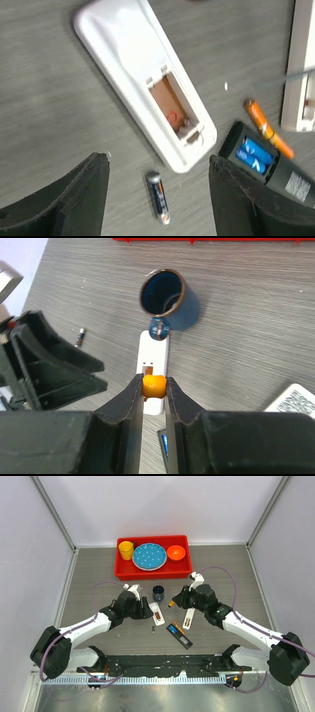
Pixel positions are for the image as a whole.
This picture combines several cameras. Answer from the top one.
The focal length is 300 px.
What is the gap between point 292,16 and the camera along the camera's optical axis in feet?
0.919

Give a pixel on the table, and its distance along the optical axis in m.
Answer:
(13, 78), 0.169 m

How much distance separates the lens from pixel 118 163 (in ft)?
0.688

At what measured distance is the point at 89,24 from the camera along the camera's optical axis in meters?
0.170

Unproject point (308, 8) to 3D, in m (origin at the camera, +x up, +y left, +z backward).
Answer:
(0.100, -0.137, -0.265)

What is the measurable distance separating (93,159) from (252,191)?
0.072 m

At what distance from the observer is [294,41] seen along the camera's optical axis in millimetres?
276

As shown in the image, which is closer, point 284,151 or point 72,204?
point 72,204

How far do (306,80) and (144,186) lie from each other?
0.605ft

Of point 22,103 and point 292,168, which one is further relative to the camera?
point 292,168

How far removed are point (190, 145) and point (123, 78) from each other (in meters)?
0.069

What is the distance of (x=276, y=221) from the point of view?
0.063 metres

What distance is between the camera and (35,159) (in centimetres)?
18.1

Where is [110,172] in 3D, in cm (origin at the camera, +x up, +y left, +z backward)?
(-3.8, 3.2, -20.8)

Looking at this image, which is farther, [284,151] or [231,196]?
[284,151]

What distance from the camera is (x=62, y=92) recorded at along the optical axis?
0.184 meters

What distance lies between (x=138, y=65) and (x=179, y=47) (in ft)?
0.164

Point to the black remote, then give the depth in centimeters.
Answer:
[278, 169], 27.9 centimeters

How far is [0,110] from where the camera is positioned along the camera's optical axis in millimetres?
168
